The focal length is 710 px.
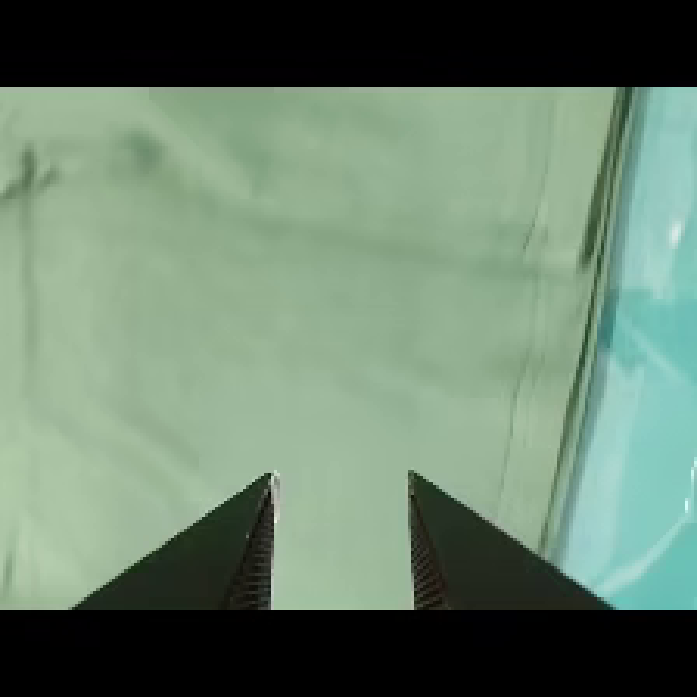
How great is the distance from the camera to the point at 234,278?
14.16 inches

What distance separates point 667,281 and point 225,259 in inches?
7.84

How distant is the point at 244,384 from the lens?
1.226 feet

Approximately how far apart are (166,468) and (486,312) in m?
0.207

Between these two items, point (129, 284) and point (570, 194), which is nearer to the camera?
point (570, 194)

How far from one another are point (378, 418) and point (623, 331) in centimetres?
11.5

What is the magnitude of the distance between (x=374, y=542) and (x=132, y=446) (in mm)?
156

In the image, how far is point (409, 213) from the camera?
0.312m

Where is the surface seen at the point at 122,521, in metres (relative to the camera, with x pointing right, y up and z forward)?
(-0.111, -0.083, 0.442)

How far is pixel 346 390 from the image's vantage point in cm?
34.8

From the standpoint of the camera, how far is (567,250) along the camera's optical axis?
28.7 cm

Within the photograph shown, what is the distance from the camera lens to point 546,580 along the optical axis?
115 millimetres

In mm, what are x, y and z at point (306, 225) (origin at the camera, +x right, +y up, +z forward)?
(2, 76, 335)

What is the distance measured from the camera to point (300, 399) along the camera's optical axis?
36.1cm

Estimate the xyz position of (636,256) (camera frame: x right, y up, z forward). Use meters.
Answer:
(0.129, 0.051, 0.277)

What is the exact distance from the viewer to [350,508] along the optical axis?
364 millimetres

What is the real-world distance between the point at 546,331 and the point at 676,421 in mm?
62

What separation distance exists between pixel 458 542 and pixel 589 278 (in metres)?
0.190

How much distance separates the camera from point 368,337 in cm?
33.5

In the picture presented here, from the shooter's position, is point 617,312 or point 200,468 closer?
point 617,312
